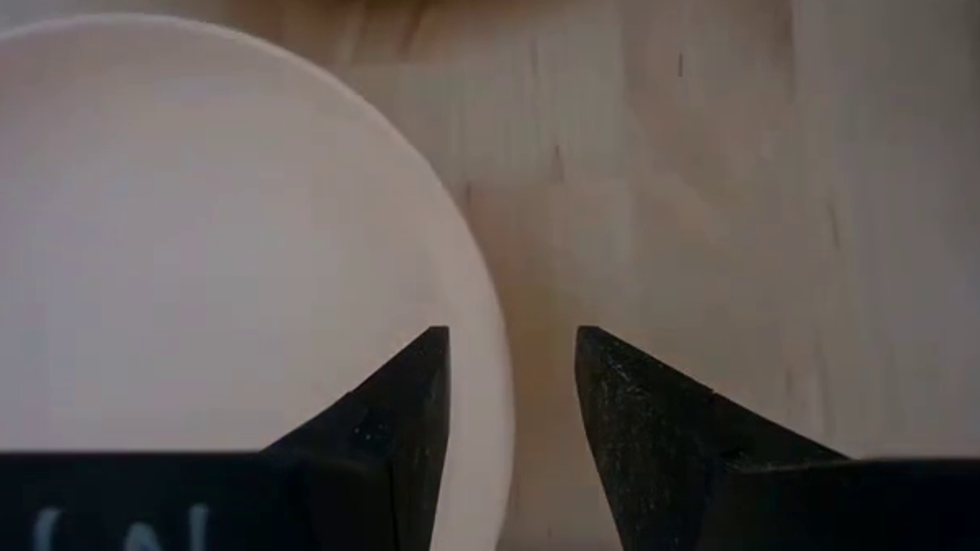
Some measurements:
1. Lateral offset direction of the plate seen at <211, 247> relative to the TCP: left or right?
left
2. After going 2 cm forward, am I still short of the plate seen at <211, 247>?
yes
